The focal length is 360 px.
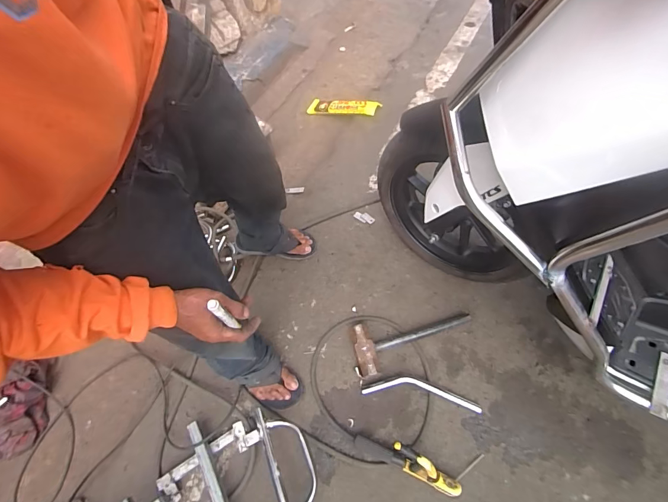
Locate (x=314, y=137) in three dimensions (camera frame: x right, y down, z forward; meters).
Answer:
(-0.078, -0.473, 1.526)

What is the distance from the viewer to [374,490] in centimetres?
80.7

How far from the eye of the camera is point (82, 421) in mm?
1020

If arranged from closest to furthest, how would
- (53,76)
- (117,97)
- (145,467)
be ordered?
(53,76), (117,97), (145,467)

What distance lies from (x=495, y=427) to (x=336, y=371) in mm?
416

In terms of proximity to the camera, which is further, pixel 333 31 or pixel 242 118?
pixel 333 31

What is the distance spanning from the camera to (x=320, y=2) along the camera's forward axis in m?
2.090

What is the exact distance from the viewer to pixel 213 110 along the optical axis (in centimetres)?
55.5

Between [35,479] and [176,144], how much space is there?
40.14 inches

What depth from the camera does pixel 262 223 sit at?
1013 mm

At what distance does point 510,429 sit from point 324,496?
0.467 meters

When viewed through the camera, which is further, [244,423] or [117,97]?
[244,423]

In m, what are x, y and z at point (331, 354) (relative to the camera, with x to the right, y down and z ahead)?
(-0.004, 0.286, 0.979)

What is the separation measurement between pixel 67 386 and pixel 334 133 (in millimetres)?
1276

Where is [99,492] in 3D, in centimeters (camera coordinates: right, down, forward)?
(-56.9, 58.7, 87.6)

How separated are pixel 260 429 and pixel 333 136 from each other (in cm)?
113.9

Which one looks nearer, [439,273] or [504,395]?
[504,395]

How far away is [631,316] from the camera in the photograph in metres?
0.585

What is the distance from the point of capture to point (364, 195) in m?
1.246

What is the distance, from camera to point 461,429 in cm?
84.8

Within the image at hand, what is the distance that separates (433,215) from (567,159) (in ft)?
1.330

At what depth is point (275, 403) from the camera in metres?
0.916

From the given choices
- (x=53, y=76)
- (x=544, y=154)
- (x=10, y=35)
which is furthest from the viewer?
(x=544, y=154)
